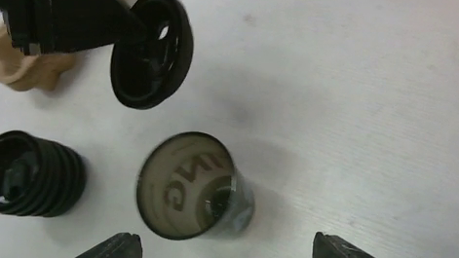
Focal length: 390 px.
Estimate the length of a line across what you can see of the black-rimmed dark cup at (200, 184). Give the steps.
True size ≈ 9.0 cm
Edge pixels: (137, 189), (244, 181)
Size in pixels = √((244 - 137)² + (189 - 181)²) = 107 px
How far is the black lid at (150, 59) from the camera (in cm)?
28.1
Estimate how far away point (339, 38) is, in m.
0.389
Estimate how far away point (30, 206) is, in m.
0.400
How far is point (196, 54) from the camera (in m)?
0.456
